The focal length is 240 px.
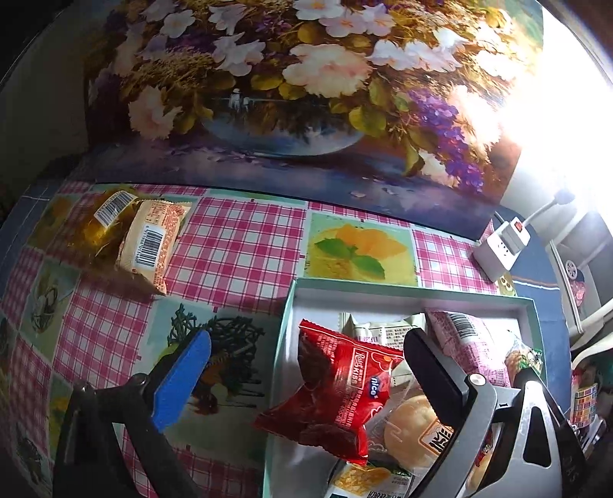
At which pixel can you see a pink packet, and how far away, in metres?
(475, 345), 0.130 metres

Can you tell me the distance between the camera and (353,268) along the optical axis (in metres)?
0.219

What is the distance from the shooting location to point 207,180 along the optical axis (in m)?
0.254

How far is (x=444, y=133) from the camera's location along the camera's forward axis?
0.600 feet

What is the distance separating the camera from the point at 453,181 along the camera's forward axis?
0.216 meters

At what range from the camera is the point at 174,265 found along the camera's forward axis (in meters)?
0.201

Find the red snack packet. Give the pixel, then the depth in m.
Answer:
(337, 391), 0.112 m

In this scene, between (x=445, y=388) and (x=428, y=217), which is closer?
(x=445, y=388)

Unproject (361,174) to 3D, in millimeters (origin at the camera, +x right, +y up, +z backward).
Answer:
(59, 94, -231)

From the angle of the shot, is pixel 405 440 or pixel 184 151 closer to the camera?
pixel 405 440

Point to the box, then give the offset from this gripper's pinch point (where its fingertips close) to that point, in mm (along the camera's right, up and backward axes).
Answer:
[406, 291], offset (84, 11, -50)

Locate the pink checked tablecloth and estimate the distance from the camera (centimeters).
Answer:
[238, 245], 22.0 centimeters

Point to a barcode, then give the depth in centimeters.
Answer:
(151, 245), 17.0 centimeters

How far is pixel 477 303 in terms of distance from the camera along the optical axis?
18.9 cm

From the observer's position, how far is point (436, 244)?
24.8cm

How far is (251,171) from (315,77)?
0.124 metres

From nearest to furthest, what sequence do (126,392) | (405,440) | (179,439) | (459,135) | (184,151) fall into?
(126,392) → (405,440) → (179,439) → (459,135) → (184,151)

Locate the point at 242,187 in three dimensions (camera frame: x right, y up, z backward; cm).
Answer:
(-7.3, 8.7, -25.7)

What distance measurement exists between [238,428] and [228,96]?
296mm

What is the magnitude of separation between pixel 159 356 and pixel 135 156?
257 mm

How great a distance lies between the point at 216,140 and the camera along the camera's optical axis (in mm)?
219

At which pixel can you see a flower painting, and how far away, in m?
(307, 88), 0.177 m

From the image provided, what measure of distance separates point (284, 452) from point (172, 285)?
0.554 feet
